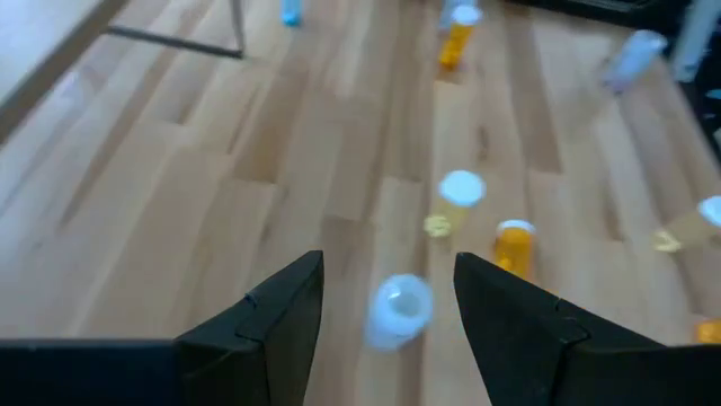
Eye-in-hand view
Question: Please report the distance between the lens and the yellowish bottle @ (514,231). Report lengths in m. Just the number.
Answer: 0.287

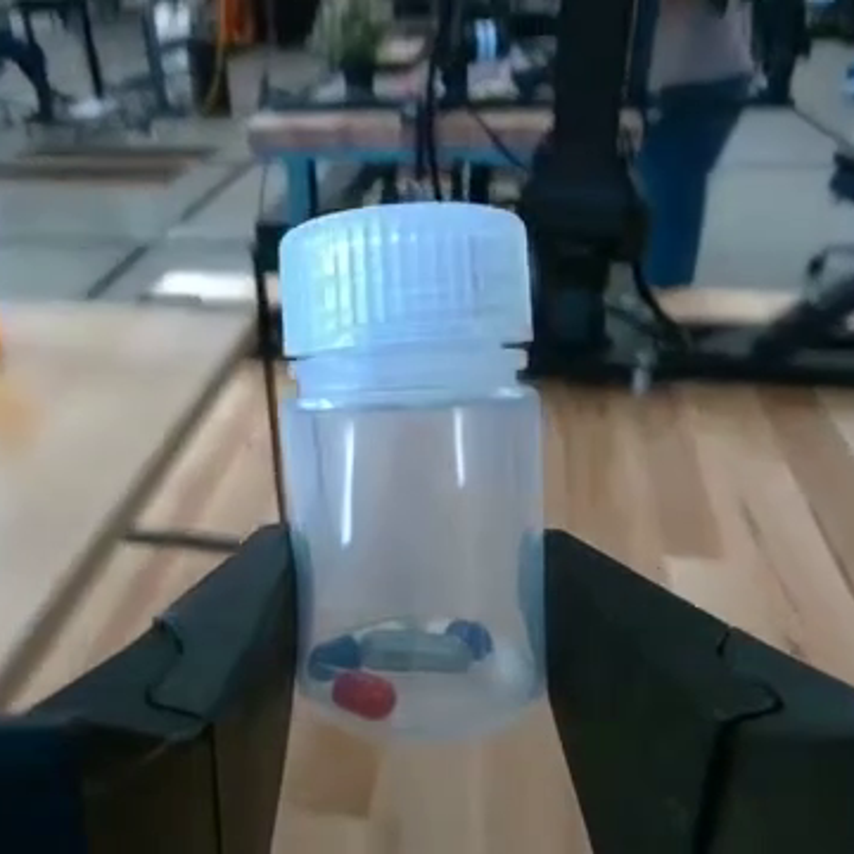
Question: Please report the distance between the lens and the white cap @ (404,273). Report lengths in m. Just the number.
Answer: 0.091

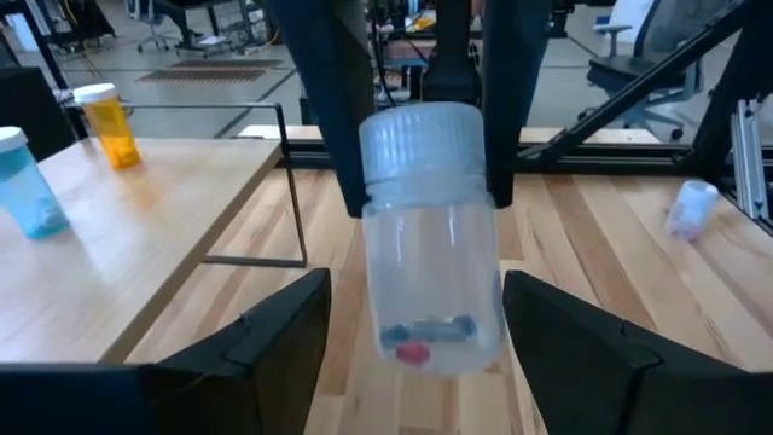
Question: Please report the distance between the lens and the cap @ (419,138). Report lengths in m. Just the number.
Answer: 0.093

